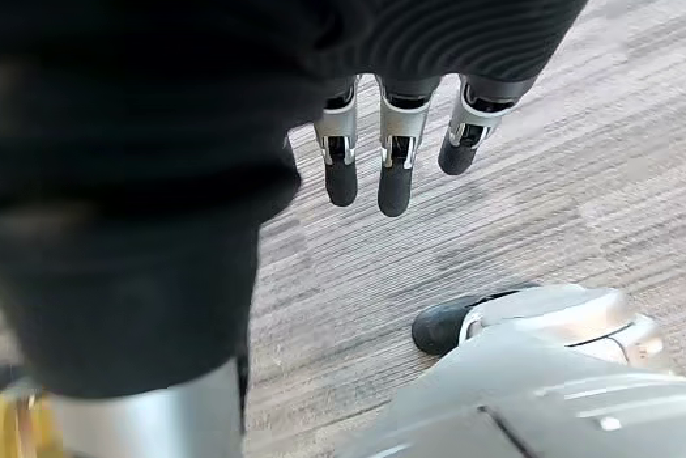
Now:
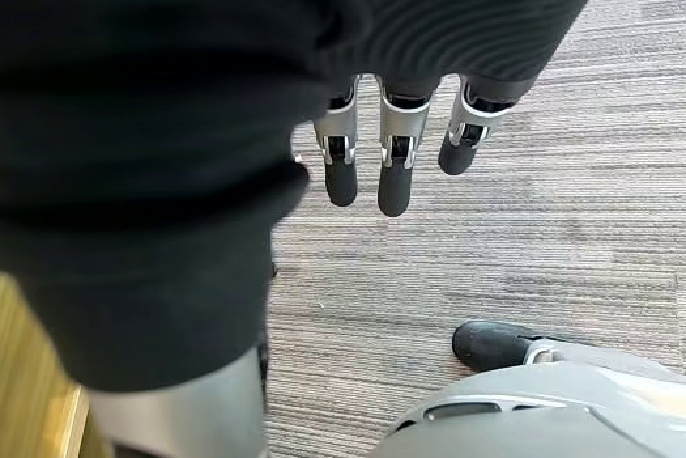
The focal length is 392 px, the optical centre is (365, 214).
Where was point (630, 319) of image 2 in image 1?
[551, 248]
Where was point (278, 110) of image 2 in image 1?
on the gripper
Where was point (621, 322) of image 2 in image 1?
[545, 254]
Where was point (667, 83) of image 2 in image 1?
hidden
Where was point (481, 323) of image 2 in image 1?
[432, 309]
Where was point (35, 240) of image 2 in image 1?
on the gripper
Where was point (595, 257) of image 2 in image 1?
[501, 206]
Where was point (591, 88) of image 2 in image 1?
hidden
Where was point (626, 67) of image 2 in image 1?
hidden
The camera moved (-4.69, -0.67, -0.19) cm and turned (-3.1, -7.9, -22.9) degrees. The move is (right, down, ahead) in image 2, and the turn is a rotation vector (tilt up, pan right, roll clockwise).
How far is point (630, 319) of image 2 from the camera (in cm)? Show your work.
In image 1: (551, 248)
Lens distortion: small
With the camera's turn undone = (551, 248) rotated by (3.1, 7.9, 22.9) degrees = (592, 314)
Disparity in x = 592 - 630 = -38 px
Pixels from centre = 592 - 365 = 227 px
Depth = (focal length · move right - pixels from centre · move ahead) / disparity = (392 · (-4.69) - 227 · (-0.19)) / (-38) = (-1838.48 - (-43.13)) / (-38) = -1795.35 / (-38) = 47.2 cm
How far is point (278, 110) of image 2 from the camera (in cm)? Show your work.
In image 1: it moves with the camera, so can't triangulate
Depth by eye ≈ 5.2 cm
